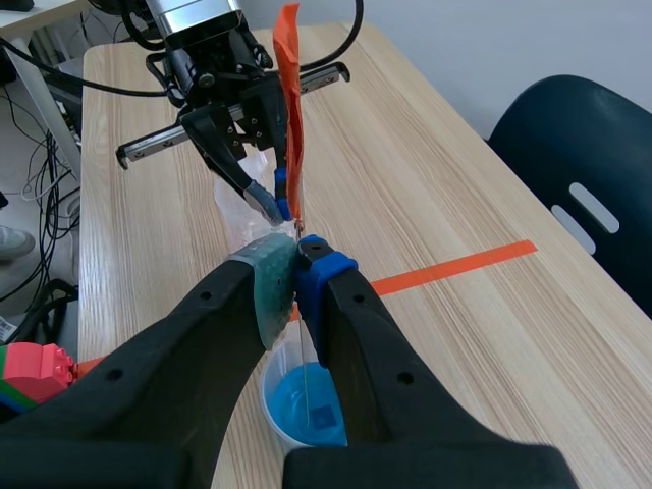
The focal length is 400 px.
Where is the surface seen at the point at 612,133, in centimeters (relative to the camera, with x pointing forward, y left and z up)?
(60.9, -43.4, 16.8)

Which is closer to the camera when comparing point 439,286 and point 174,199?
point 439,286

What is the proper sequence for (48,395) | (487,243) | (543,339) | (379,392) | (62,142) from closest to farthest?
1. (379,392)
2. (48,395)
3. (543,339)
4. (487,243)
5. (62,142)

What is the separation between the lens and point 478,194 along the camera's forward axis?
56.7 cm

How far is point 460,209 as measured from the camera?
1.789 feet

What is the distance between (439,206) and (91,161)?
49.6 cm

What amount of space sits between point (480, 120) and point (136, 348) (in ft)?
3.374

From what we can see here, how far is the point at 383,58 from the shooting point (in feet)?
2.637

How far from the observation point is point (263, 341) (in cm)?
10.9

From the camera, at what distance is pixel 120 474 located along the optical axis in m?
0.044

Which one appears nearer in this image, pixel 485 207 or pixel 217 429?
pixel 217 429

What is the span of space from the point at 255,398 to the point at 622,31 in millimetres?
868

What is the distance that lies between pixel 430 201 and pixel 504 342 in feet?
0.705

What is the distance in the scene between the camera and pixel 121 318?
1.364ft

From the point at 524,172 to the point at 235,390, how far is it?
2.526ft

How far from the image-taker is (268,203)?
0.240m

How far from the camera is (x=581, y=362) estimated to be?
0.413m

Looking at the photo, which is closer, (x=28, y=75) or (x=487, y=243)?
(x=487, y=243)

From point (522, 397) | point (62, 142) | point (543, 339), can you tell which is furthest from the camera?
point (62, 142)

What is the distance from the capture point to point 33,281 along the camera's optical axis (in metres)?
1.203

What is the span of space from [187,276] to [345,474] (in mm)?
442

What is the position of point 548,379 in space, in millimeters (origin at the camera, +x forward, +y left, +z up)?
(399, -219, -139)

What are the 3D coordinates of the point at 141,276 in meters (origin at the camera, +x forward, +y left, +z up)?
(0.449, 0.217, -0.039)
